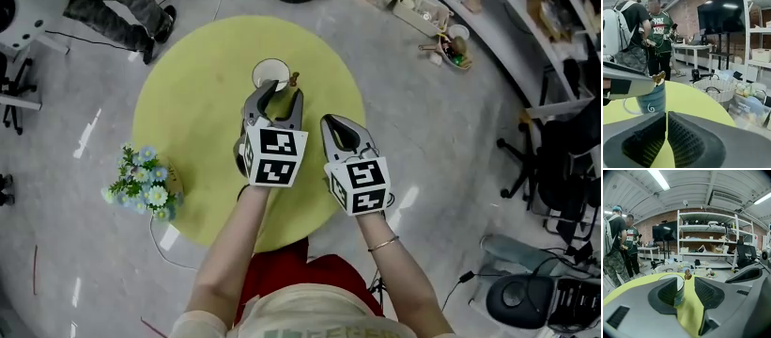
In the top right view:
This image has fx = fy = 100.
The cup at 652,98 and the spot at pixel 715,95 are 0.9 m apart.
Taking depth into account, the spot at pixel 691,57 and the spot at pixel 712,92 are 3.0 m apart.
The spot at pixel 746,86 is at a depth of 1.4 m.
